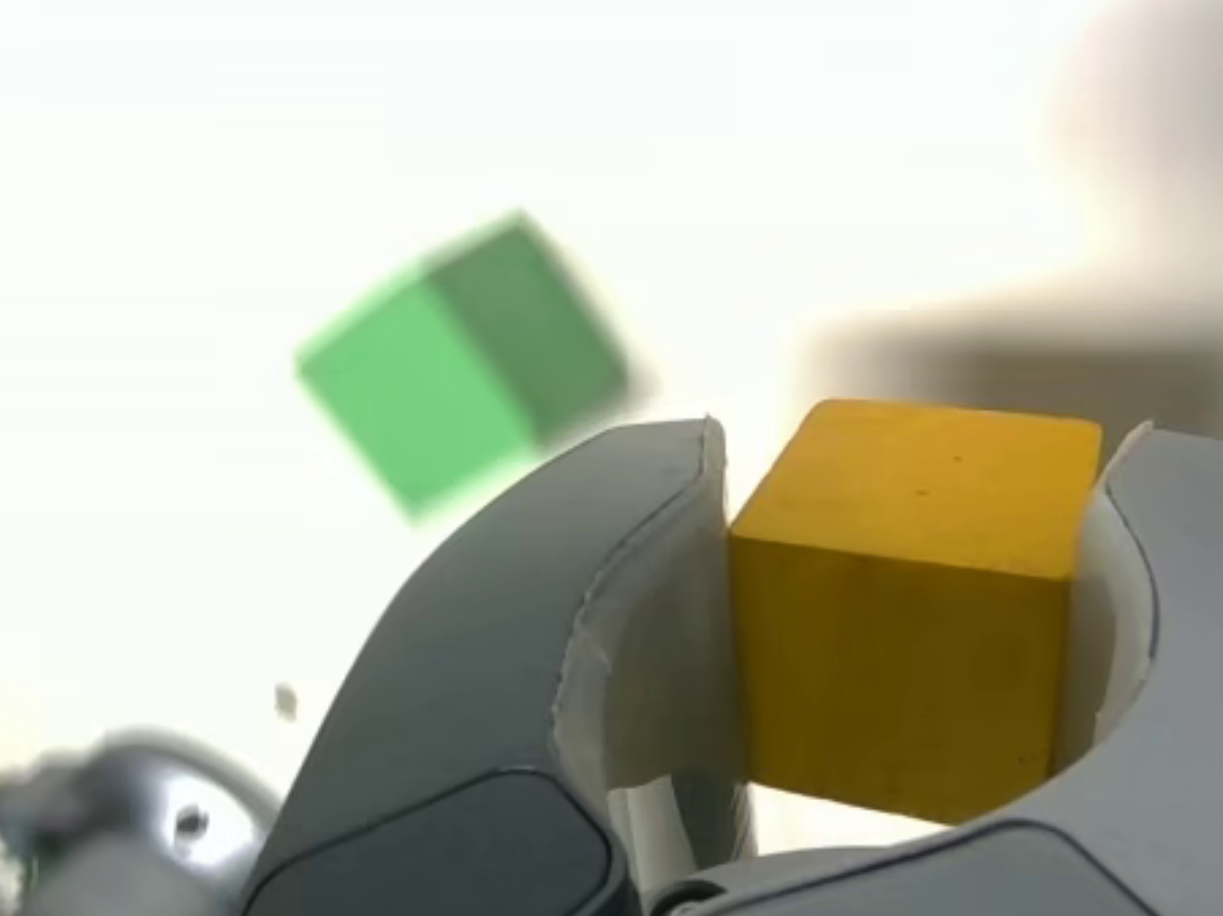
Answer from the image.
I need the length of the yellow cube located at (903, 547).
1. 3 inches
2. 2 inches
2

how long the green cube located at (479, 357) is?
1. 1 inch
2. 4 inches
3. 2 inches
3

How much distance separates the camera from the yellow cube located at (903, 547)?
1. 6 inches
2. 2 inches
3. 4 inches
4. 3 inches
3

